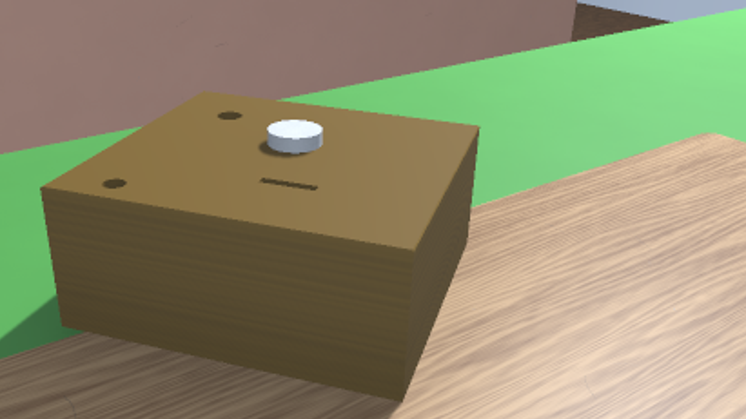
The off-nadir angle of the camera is 65°.
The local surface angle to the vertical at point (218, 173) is 90°.
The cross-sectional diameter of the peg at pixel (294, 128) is 1in.
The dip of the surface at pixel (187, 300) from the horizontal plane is 90°.
